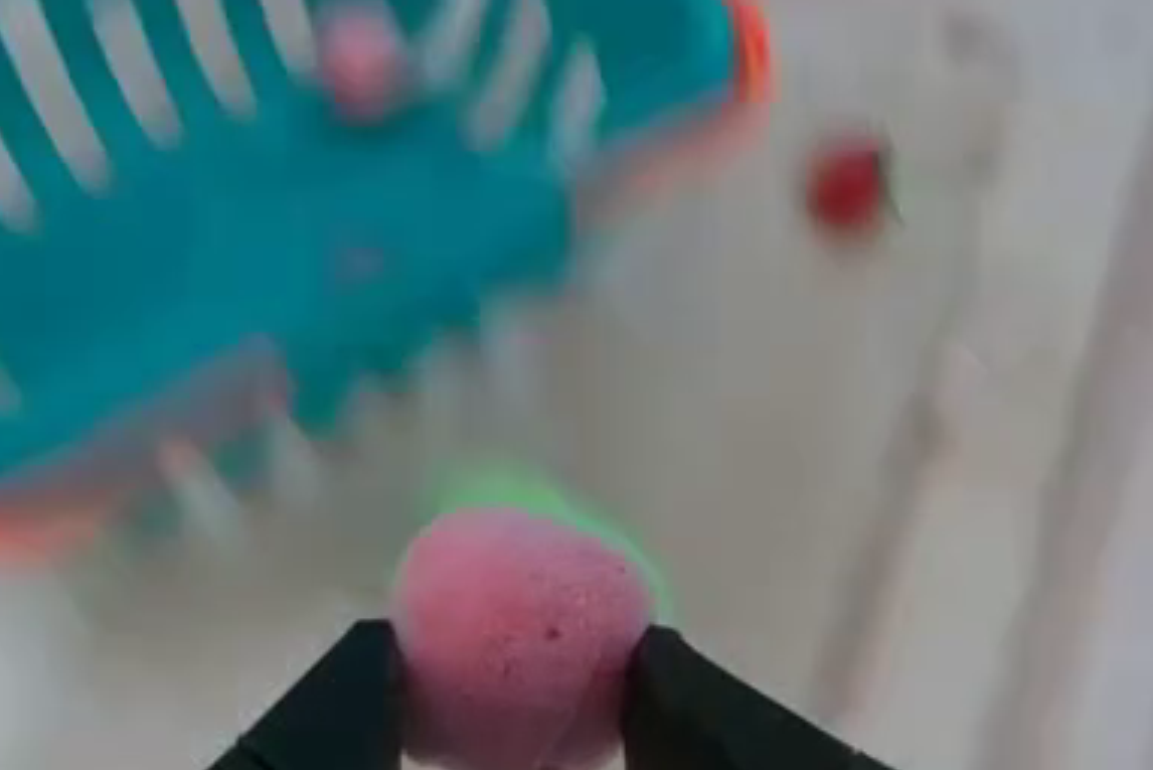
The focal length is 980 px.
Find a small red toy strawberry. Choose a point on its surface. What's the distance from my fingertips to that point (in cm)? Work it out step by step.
Where the fingertips would meet: pixel (530, 681), depth ≈ 11.0 cm
Small red toy strawberry: pixel (849, 200), depth ≈ 31.4 cm
Ahead = object depth − fingertip depth = 31.4 − 11.0 = 20.4 cm
Right of the fingertips ≈ 12.3 cm
Down from the fingertips ≈ -11.9 cm
Straight-line distance = √(ahead² + right² + down²) = √(20.4² + 12.3² + (-11.9)²) = 26.6 cm
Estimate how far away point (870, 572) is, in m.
0.282
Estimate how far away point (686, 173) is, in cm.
32.2
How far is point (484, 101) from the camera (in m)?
0.318
